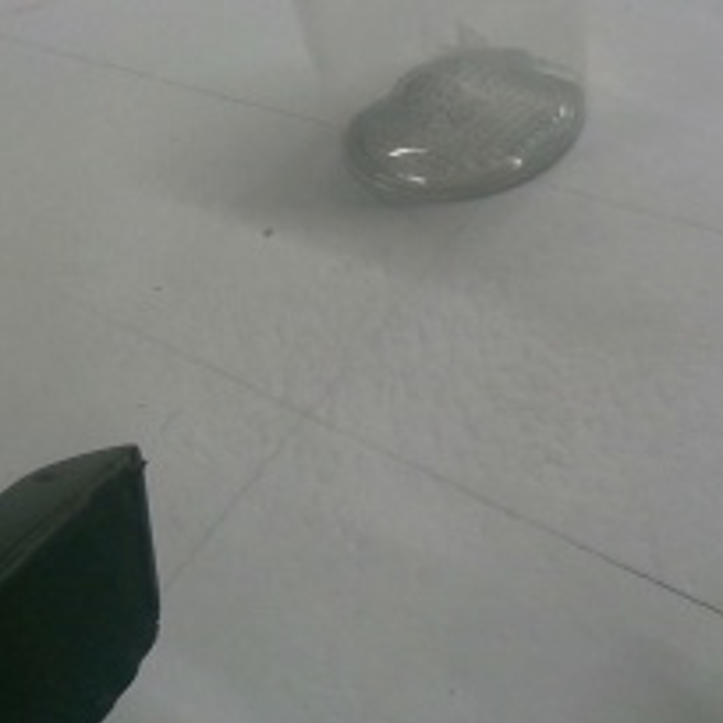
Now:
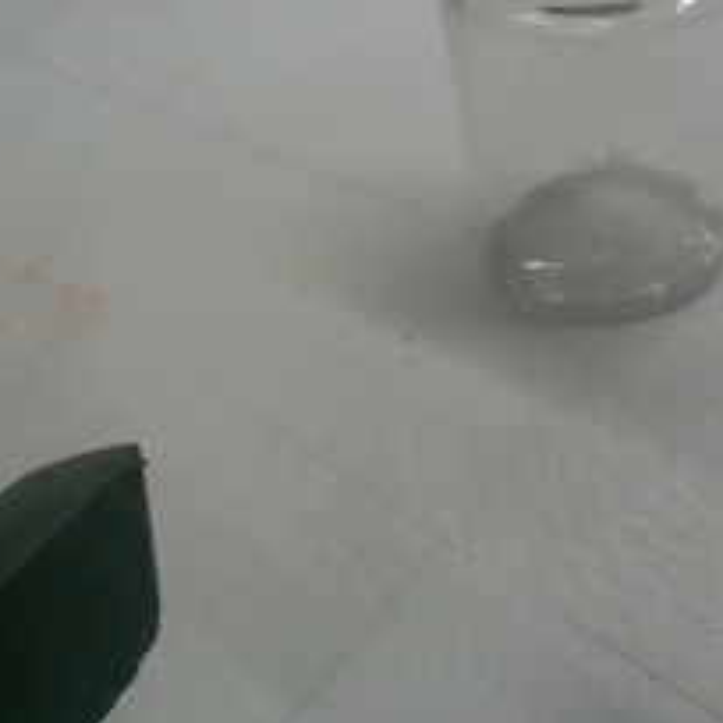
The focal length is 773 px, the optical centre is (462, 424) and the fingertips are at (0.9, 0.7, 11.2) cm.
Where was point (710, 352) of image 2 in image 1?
[562, 216]
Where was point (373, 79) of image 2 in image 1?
out of view
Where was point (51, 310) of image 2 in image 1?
out of view
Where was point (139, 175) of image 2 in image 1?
out of view
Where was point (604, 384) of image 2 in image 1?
[460, 255]
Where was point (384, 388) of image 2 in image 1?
[246, 281]
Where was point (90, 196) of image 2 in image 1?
out of view
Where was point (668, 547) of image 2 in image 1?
[523, 396]
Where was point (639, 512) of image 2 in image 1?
[495, 367]
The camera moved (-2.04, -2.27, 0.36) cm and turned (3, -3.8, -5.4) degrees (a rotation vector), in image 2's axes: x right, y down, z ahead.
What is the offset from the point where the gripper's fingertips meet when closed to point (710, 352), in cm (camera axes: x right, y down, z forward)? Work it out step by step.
Match in image 1: (562, 216)
Lens distortion: small
With the camera's turn undone = (562, 216) rotated by (-3, 3.8, 5.4) degrees = (630, 269)
Shift in y = 269 − 352 = -83 px
Pixels from centre = 269 − 424 = -155 px
Depth = (focal length × move down − pixels from centre × move ahead) / shift = (773 × (-2.27) − (-155) × 0.36) / (-83) = (-1754.71 − (-55.8)) / (-83) = -1698.91 / (-83) = 20.5 cm
Right of the camera = (x − centre x) × depth / focal length = (710 − 462) × 20.5 / 773 = 6.6 cm
Down from the camera = (y − centre y) × depth / focal length = (352 − 424) × 20.5 / 773 = -1.9 cm
Offset = (right, down, depth) − fingertips = (6.6, -1.9, 20.5) − (0.9, 0.7, 11.2) = (5.7, -2.6, 9.3) cm
Between the fingers? no
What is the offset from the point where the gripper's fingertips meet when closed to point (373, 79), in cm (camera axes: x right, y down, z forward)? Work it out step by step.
Match in image 1: out of view, so can't triangulate
Estimated depth ≈ 32.1 cm
Right of the camera = (x − centre x) × depth / focal length = (373 − 462) × 32.1 / 773 = -3.7 cm
Down from the camera = (y − centre y) × depth / focal length = (79 − 424) × 32.1 / 773 = -14.3 cm
Offset = (right, down, depth) − fingertips = (-3.7, -14.3, 32.1) − (0.9, 0.7, 11.2) = (-4.6, -15.0, 20.9) cm
Between the fingers? no
